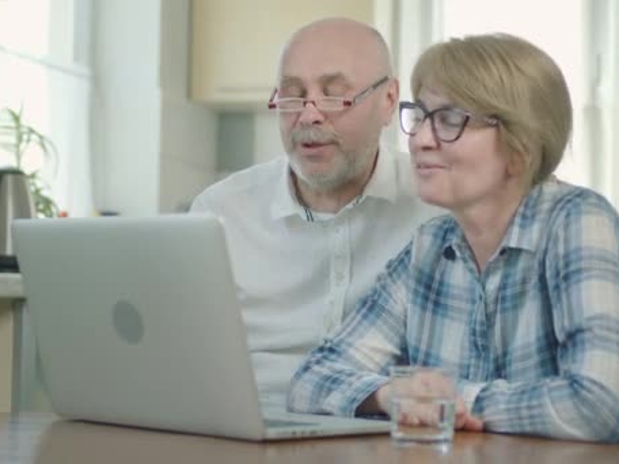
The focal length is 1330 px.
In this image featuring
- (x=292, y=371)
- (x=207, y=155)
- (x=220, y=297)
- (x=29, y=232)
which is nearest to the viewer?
(x=220, y=297)

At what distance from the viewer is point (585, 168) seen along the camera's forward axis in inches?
173

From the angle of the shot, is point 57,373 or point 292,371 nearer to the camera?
point 57,373

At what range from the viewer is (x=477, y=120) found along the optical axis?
61.7 inches

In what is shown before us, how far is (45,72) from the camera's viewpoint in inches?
162

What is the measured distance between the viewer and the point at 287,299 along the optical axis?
2098 millimetres

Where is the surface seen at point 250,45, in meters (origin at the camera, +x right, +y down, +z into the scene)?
(-0.20, -0.64, 4.57)

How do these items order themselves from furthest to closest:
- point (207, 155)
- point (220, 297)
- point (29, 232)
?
point (207, 155)
point (29, 232)
point (220, 297)

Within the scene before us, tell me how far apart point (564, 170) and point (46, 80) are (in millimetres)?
1694

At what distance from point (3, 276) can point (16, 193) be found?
0.48 m

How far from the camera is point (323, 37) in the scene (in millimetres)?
2117

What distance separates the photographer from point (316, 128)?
206 cm

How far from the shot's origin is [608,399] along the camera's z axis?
140 centimetres

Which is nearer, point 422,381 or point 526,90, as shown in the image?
point 422,381

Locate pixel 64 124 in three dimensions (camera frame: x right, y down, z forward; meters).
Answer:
(-0.79, -0.35, 4.27)

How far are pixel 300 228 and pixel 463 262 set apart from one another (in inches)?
20.3

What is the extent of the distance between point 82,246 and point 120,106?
311 cm

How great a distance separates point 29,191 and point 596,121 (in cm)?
228

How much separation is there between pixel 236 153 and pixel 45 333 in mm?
3444

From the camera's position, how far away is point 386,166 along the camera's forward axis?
7.05 ft

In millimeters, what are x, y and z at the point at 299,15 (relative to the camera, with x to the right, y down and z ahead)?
(-35, -739, 4535)

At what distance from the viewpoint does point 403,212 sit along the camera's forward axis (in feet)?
6.94

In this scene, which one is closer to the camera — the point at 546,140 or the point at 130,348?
the point at 130,348
